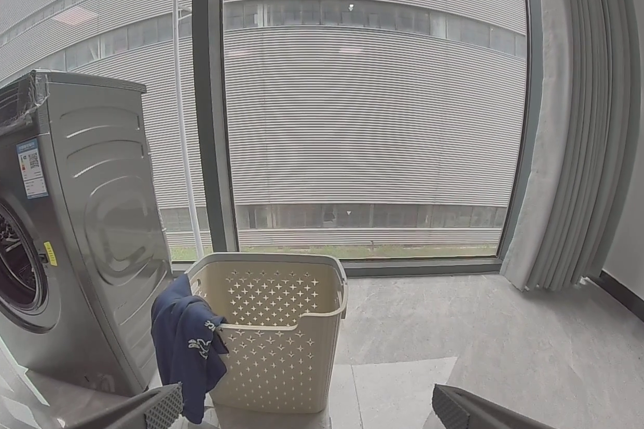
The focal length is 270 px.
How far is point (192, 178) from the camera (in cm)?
109.2
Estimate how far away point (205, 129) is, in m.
0.92
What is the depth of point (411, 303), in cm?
106.7
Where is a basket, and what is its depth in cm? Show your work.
Location: (284, 303)
Opposite edges: (264, 412), (267, 253)
Span in pixels = √((267 − 264)² + (412 − 253)²) = 159 px
Physical span ≈ 41.5 cm
Depth = focal length × physical span / span in pixels = 270 × 41.5 / 159 = 70.5 cm
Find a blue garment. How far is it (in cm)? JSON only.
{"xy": [183, 323], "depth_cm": 47.8}
